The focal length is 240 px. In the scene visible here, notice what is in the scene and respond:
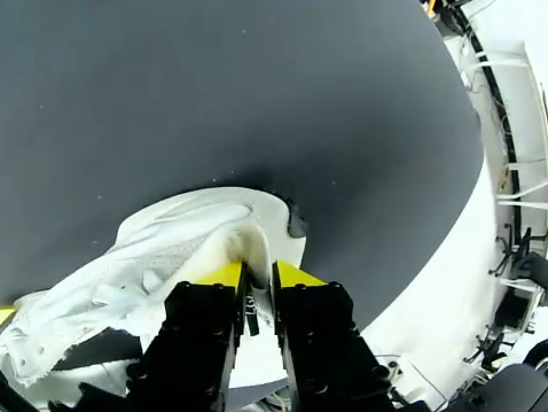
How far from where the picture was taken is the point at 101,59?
0.128 metres

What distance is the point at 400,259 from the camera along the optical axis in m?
0.240

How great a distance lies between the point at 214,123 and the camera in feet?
0.540

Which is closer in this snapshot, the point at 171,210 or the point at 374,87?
the point at 171,210

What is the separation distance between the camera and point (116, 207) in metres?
0.149

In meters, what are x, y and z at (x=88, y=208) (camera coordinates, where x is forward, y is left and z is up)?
(0.142, 0.136, -0.007)

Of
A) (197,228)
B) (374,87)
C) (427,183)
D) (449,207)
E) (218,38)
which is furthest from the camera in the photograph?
(449,207)

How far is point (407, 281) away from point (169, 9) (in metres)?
0.372

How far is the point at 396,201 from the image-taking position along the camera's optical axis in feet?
0.745

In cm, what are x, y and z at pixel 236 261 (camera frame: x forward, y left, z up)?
(11.6, 1.8, -2.7)

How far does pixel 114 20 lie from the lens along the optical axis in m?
0.124

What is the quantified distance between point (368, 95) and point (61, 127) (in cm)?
27.3

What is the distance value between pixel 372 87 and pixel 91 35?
267 mm

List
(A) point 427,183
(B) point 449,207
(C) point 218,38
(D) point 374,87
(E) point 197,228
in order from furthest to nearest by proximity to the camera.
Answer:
(B) point 449,207 > (A) point 427,183 > (D) point 374,87 > (C) point 218,38 > (E) point 197,228

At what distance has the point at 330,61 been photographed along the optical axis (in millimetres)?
188

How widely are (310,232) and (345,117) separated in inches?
4.10

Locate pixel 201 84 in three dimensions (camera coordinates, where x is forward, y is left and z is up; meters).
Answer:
(0.157, 0.054, 0.089)

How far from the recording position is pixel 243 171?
17.5 cm

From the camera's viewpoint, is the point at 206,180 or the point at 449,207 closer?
the point at 206,180

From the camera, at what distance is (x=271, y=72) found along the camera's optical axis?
0.173 m

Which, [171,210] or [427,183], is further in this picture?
[427,183]

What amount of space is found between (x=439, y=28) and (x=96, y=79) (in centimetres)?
219.1

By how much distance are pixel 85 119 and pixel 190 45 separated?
10.1 centimetres
